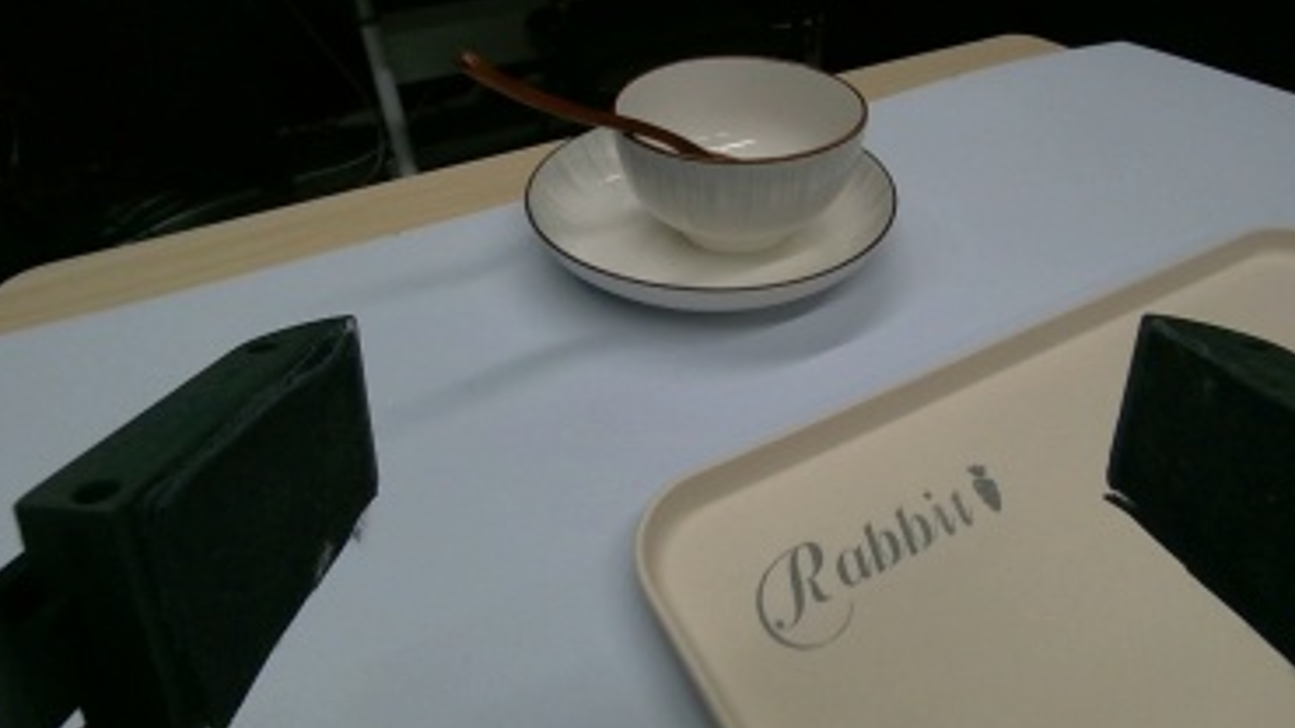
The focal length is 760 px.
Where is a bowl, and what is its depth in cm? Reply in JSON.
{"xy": [768, 110], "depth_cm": 38.6}
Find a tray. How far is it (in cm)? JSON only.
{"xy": [1020, 635], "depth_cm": 22.3}
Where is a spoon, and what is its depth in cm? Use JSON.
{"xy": [533, 99], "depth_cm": 29.1}
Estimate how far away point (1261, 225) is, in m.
0.40
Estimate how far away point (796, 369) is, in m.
0.32
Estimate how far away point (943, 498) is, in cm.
26.2
